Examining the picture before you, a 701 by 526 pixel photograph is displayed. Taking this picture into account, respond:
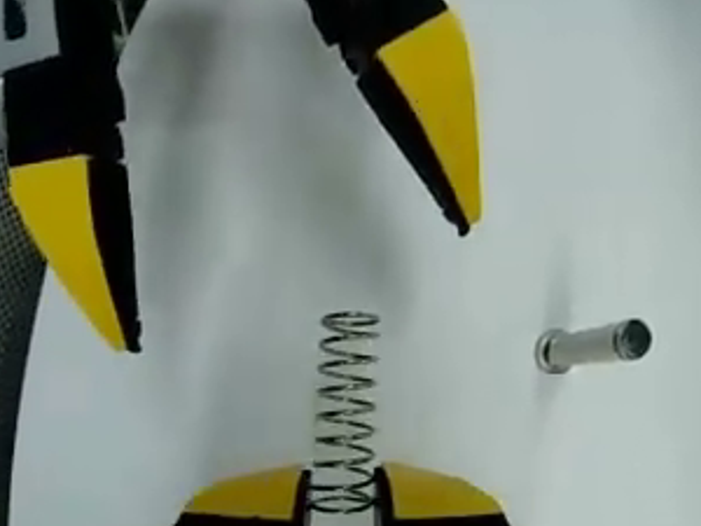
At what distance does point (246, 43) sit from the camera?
0.21 m

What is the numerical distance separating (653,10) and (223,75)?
0.801 ft

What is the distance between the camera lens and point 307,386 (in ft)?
0.57

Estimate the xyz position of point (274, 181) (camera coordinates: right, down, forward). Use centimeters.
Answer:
(-3.0, -3.2, 19.2)

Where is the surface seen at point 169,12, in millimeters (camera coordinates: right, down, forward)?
(-89, -125, 214)

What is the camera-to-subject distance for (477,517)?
81 mm

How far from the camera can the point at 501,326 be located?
0.588ft

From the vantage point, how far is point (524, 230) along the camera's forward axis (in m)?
0.19

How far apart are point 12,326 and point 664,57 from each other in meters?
0.37

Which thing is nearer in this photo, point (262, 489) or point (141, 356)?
point (262, 489)

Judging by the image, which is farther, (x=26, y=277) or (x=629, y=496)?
(x=26, y=277)

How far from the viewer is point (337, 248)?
185 millimetres

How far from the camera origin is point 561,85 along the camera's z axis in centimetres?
20.6

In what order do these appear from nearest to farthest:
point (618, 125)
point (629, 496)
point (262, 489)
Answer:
point (262, 489), point (629, 496), point (618, 125)

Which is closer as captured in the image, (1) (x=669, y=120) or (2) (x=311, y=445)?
(2) (x=311, y=445)

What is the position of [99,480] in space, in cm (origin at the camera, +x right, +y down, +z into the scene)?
(-9.6, 8.5, 16.1)

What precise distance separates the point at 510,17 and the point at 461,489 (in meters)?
0.21

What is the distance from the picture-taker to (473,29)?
21.3 centimetres

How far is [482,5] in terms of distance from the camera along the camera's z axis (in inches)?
8.54

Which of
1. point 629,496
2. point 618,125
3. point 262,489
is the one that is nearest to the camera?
point 262,489

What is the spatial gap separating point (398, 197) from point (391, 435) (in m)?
0.09

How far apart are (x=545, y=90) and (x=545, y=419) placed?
0.14 m

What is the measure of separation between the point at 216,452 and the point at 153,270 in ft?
0.24
